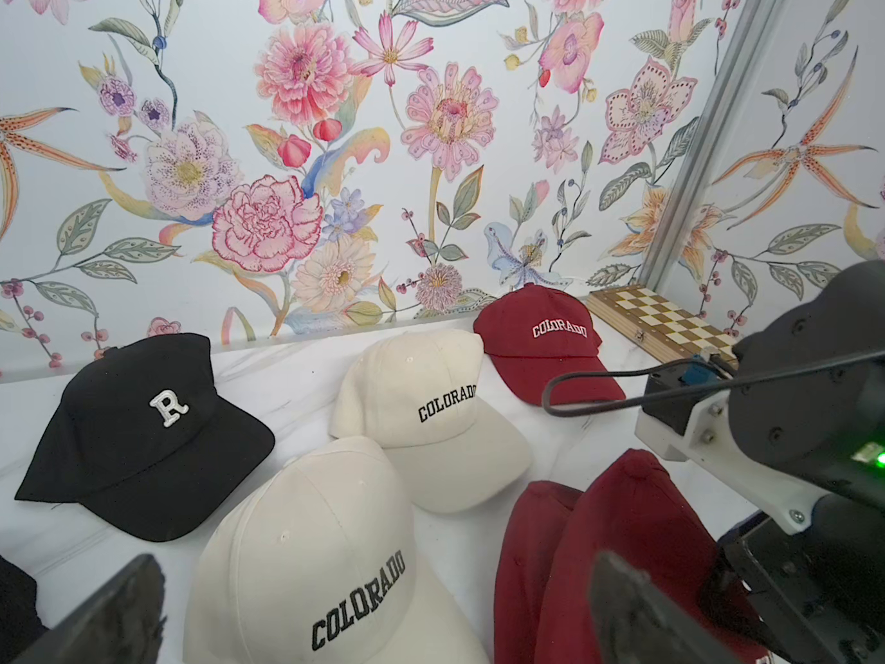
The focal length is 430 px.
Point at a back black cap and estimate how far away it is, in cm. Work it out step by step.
Pixel: (146, 449)
Endpoints: (72, 379), (209, 514)
Apparent span = √((209 - 72)² + (514 - 379)²) = 192 px
Actual span ≈ 19.7 cm
Depth = focal length · actual span / apparent span = 430 · 19.7 / 192 = 44.1 cm
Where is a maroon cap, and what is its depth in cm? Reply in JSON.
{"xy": [536, 329], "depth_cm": 61.0}
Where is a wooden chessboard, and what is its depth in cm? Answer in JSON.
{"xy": [669, 331], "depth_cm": 67.9}
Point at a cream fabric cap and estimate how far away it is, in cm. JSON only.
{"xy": [407, 401], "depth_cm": 47.5}
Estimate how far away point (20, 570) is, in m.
0.35
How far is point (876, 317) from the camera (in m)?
0.13
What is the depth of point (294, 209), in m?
0.62
